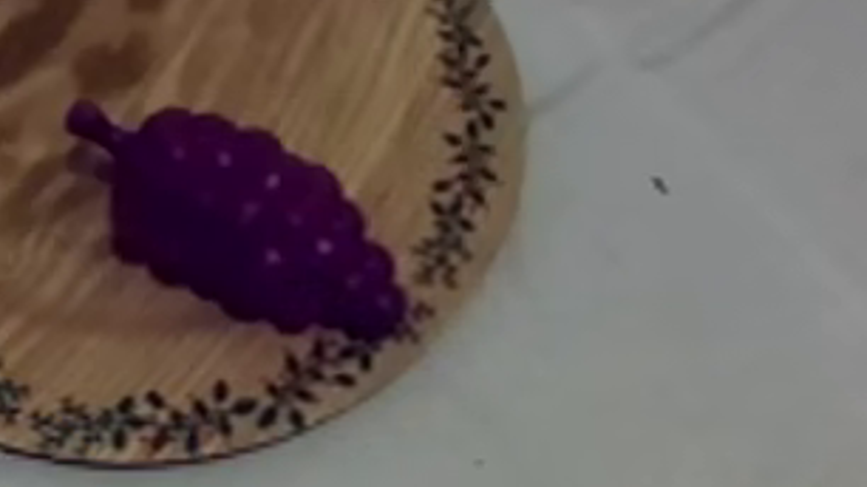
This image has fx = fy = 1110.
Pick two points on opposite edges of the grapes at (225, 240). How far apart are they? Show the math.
Real span ~ 6.1 cm
Endpoints: (196, 296), (277, 140)
Span in the image = sqrt((277 - 196)**2 + (296 - 140)**2) = 176 px
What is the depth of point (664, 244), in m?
0.430
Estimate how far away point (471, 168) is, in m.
0.412
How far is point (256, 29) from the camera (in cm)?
42.8
